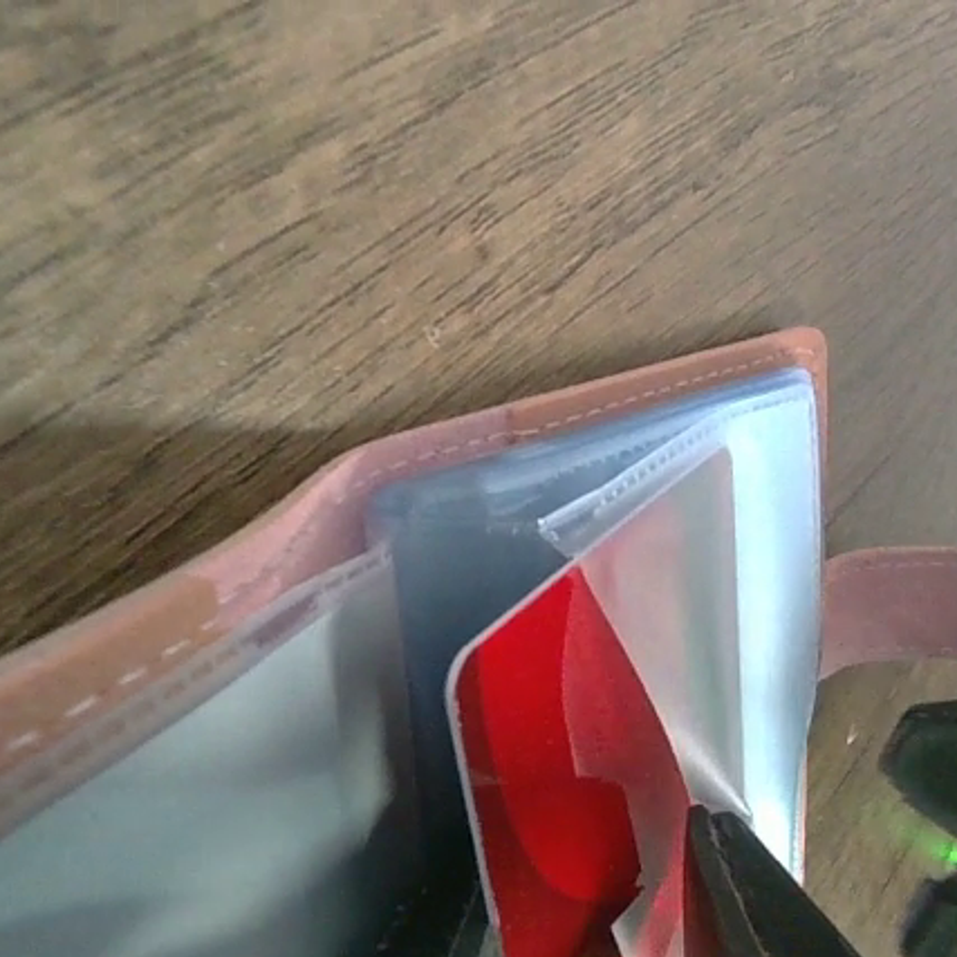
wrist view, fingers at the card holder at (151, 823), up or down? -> Shift up.
